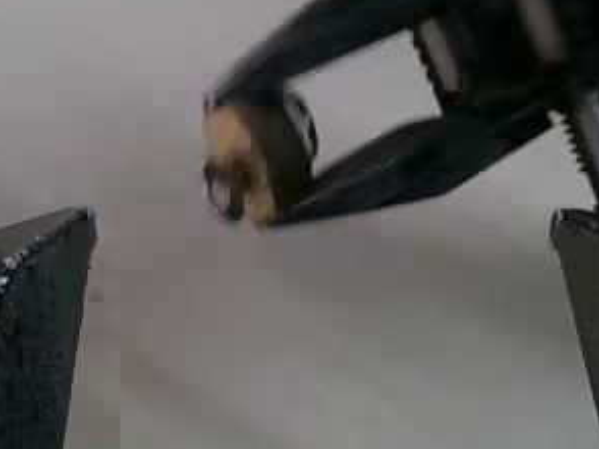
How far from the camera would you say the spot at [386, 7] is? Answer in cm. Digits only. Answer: 17.9
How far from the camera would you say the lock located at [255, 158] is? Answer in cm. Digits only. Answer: 16.9
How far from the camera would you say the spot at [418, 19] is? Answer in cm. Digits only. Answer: 18.6
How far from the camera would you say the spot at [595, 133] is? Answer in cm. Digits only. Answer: 19.1
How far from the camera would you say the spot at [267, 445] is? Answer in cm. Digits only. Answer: 20.3
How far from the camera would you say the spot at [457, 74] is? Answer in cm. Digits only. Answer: 19.1
